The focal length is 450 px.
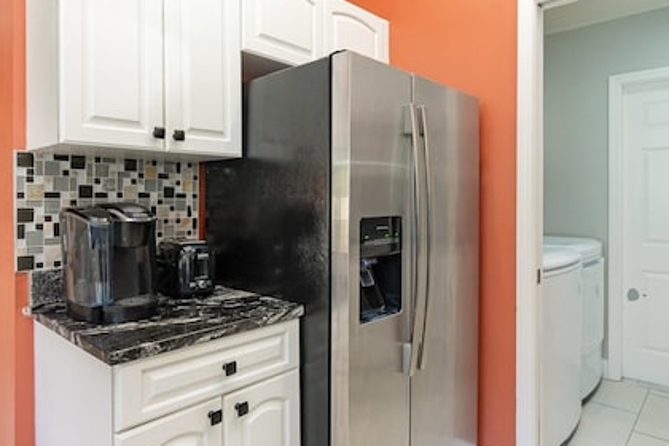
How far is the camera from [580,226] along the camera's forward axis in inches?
136

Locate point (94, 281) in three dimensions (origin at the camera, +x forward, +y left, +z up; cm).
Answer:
(132, 70, -17)

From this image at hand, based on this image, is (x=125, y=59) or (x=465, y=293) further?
(x=465, y=293)

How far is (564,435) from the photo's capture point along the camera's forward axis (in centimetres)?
238

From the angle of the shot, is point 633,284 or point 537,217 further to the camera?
point 633,284

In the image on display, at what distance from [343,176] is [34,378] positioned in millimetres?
1232

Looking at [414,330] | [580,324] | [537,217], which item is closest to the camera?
[414,330]

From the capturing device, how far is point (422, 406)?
177 cm

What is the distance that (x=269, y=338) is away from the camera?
4.84 feet

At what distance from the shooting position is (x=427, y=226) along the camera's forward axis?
5.63 feet

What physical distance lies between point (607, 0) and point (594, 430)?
2.70m

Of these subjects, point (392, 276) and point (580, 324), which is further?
point (580, 324)

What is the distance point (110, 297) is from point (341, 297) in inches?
27.3

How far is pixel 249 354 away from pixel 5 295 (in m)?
0.88

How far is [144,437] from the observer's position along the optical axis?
3.82 feet

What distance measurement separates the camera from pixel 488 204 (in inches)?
83.0

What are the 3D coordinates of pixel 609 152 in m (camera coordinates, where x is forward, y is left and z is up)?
(3.29, -2.02, 0.53)

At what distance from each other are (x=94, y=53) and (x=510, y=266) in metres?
1.81

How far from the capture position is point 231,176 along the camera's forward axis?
186 cm

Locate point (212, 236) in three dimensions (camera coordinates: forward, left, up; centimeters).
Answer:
(196, 53, -6)

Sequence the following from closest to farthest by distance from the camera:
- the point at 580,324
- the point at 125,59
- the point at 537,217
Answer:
the point at 125,59, the point at 537,217, the point at 580,324

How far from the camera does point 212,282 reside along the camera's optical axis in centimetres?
170

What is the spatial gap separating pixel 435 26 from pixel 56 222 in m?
1.93
